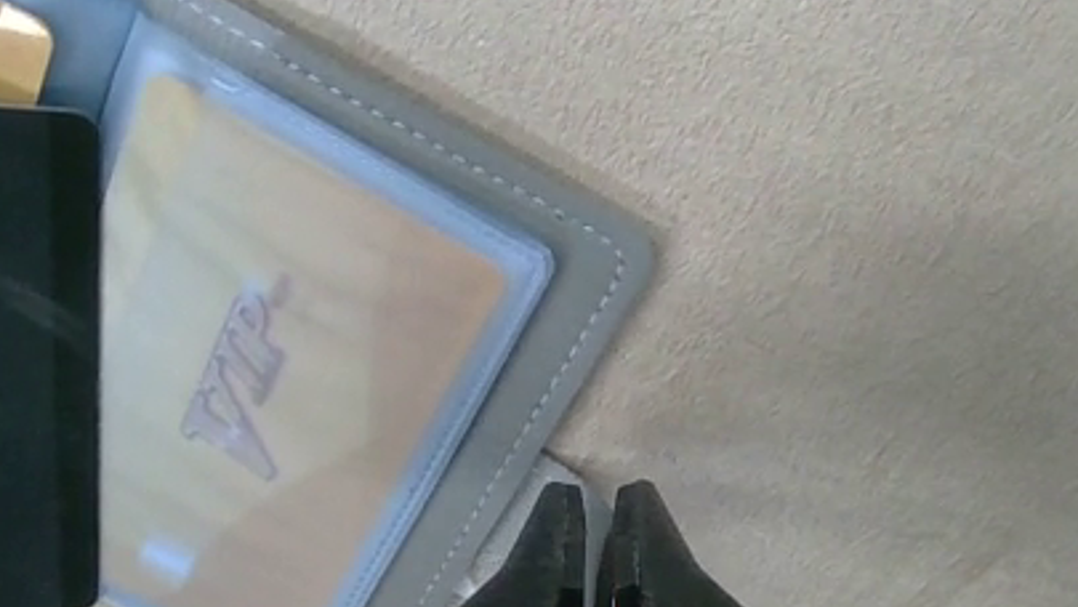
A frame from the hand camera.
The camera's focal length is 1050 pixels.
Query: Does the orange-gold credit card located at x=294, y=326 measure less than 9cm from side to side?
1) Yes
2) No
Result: 1
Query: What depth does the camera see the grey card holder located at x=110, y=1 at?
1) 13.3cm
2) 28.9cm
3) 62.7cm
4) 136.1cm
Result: 1
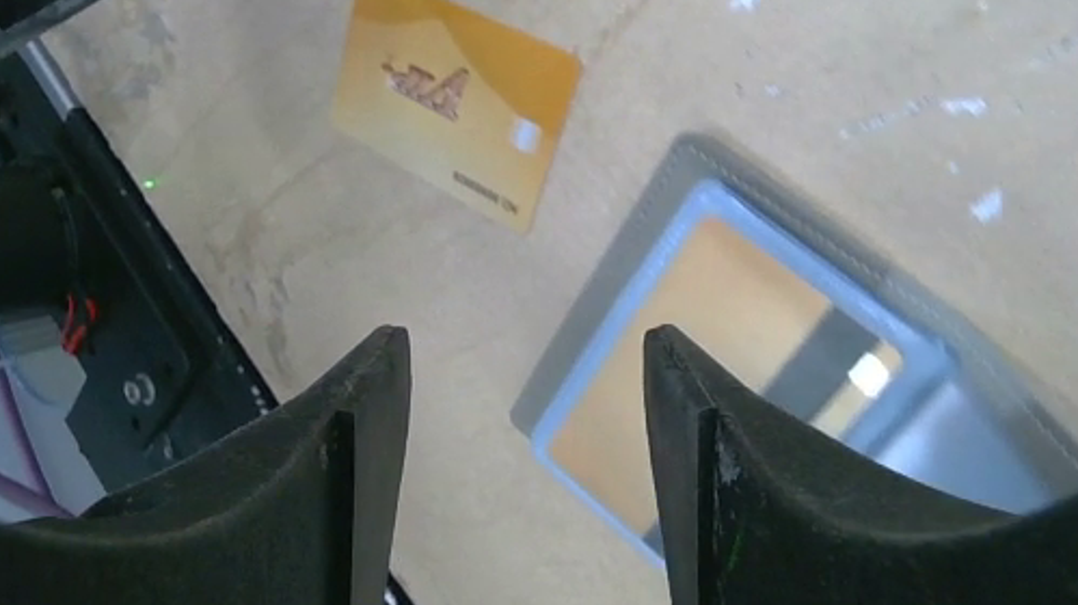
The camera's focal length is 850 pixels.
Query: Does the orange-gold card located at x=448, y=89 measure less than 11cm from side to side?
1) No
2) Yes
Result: 2
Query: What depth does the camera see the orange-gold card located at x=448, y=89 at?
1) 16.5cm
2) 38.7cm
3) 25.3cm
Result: 3
